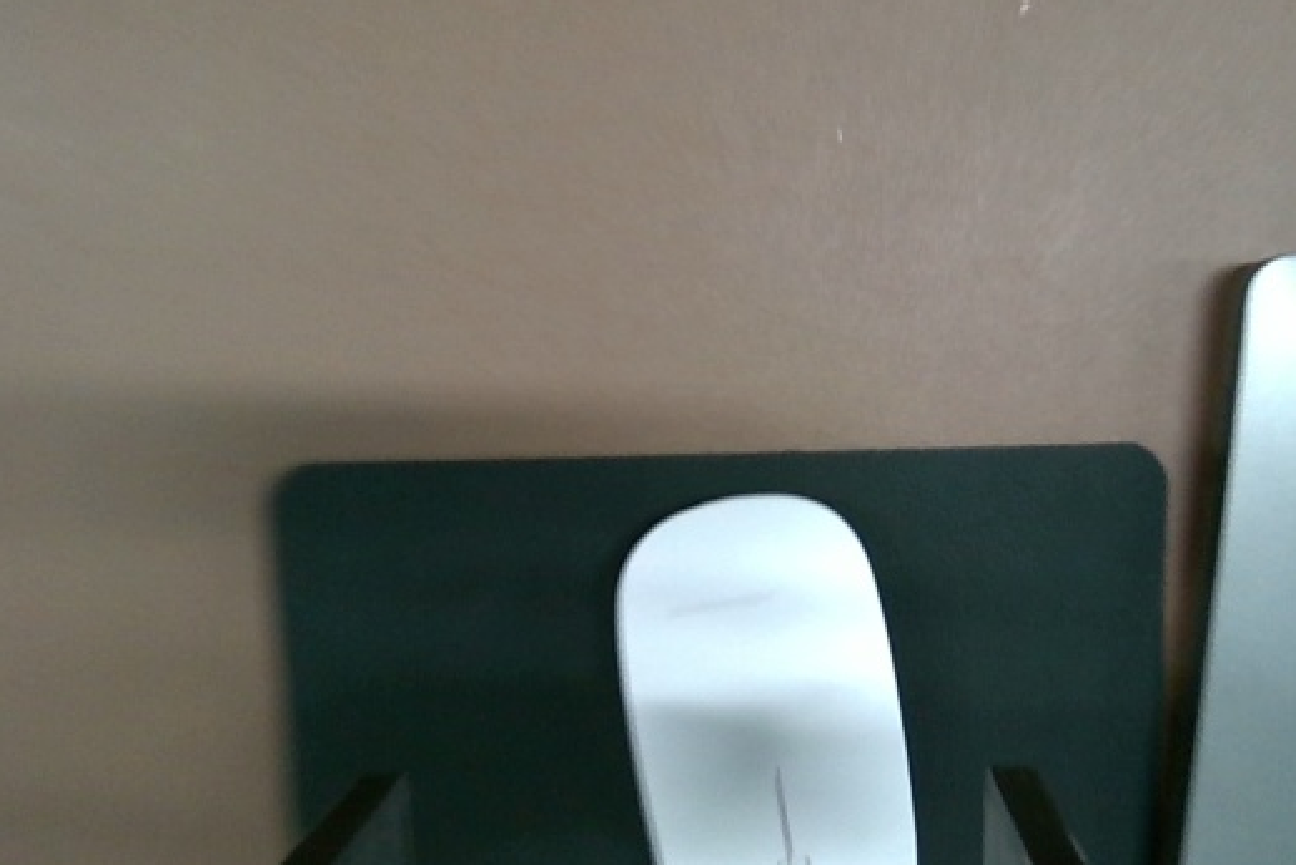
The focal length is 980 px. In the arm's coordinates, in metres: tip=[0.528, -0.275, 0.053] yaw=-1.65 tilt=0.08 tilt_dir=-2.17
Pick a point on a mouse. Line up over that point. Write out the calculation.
Mouse: pixel (753, 643)
Spot straight below the gripper: (703, 679)
Error right in the picture ≈ 0.011 m
Error up in the picture ≈ 0.007 m
Picture right, in the arm's axes = (cos(yaw), sin(yaw)) = (cos(-1.65), sin(-1.65)) = (-0.079, -0.997)
Picture up, in the arm's axes = (-sin(yaw), cos(yaw)) = (0.997, -0.079)
Move = error right * picture right + error up * picture up = 0.011 * (-0.079, -0.997) + 0.007 * (0.997, -0.079) = (0.006, -0.012) m
New position = tip + move = (0.528, -0.275) + (0.006, -0.012) = (0.534, -0.287) m
Length of the move = sqrt(0.006^2 + (-0.012)^2) = 0.013 m
Lined up to begin with (within 0.02 m)? 0.013 < 0.02, so yes
